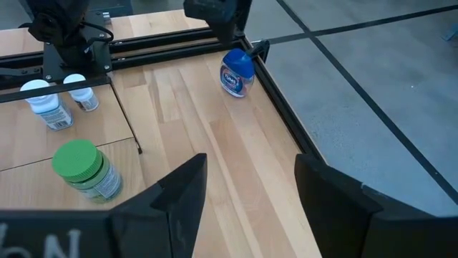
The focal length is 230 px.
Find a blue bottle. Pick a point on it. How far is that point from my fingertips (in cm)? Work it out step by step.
Where the fingertips would meet: at (251, 168), depth ~ 10.9 cm
Blue bottle: at (237, 67), depth ~ 43.7 cm
Ahead = object depth - fingertip depth = 43.7 - 10.9 = 32.8 cm
Right of the fingertips ~ 0.5 cm
Down from the fingertips ~ -13.2 cm
Straight-line distance = sqrt(ahead**2 + right**2 + down**2) = sqrt(32.8**2 + 0.5**2 + (-13.2)**2) = 35.4 cm
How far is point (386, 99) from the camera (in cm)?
173.3
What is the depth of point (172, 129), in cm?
44.6
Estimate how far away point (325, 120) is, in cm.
155.5
